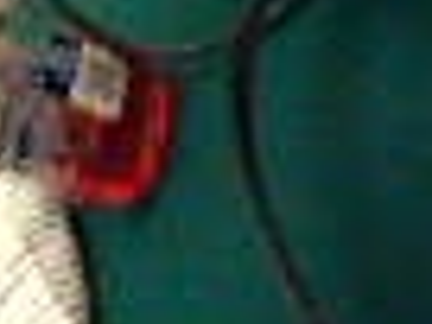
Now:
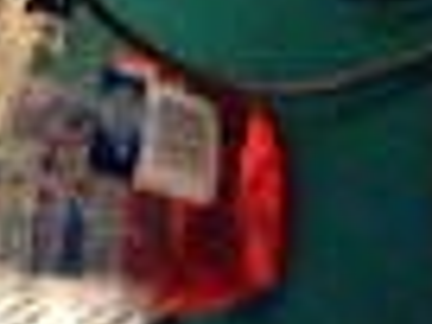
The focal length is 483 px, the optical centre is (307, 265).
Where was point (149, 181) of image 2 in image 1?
[79, 102]
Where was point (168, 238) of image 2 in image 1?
[88, 148]
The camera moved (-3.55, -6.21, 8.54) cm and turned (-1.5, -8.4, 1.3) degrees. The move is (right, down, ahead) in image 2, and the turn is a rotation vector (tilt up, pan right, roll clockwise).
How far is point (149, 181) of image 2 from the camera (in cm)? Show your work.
In image 1: (79, 102)
Lens distortion: too large to triangulate
Depth by eye ~ 16.4 cm
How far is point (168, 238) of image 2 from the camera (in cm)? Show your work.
In image 1: (88, 148)
Lens distortion: too large to triangulate
Depth by eye ~ 17.3 cm
